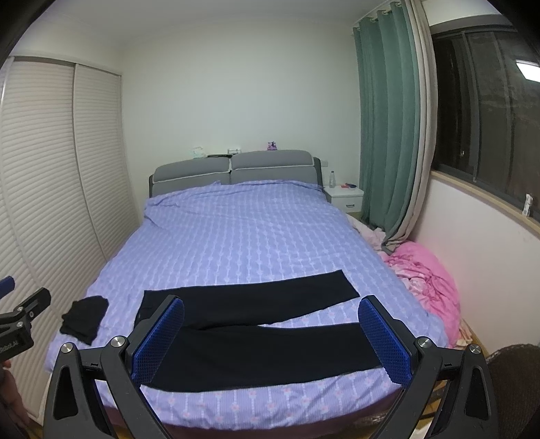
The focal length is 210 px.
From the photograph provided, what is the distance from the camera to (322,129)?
2.299m

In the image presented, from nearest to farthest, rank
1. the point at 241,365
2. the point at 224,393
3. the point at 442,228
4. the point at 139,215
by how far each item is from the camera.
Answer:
1. the point at 224,393
2. the point at 241,365
3. the point at 442,228
4. the point at 139,215

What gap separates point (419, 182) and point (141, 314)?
192.8 cm

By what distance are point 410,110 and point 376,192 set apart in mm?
941

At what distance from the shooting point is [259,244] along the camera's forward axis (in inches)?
46.63

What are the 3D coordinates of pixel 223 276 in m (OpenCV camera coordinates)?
(-0.209, 0.257, 0.925)

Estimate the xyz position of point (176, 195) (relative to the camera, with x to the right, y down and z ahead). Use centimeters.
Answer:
(-86.7, -23.2, 183.6)

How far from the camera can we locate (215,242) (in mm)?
1214

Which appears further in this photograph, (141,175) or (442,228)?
(141,175)

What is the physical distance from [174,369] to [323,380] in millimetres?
450

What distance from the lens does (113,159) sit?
1.936 m

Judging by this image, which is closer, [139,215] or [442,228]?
[442,228]

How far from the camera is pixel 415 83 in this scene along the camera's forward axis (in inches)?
43.51

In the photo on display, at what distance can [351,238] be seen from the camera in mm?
1197

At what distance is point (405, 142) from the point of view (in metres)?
1.433

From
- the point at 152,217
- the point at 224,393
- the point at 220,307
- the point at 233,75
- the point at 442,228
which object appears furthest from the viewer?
the point at 233,75

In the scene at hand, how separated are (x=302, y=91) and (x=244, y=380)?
2.575 metres

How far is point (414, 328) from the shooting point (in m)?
0.560

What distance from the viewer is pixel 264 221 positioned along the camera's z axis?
145.5 centimetres

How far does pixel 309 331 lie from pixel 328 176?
2.174 m

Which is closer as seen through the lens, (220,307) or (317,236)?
(220,307)

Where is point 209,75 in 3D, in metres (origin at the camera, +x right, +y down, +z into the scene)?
(-0.693, -1.660, 1.974)

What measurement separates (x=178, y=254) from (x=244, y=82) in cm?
200.3
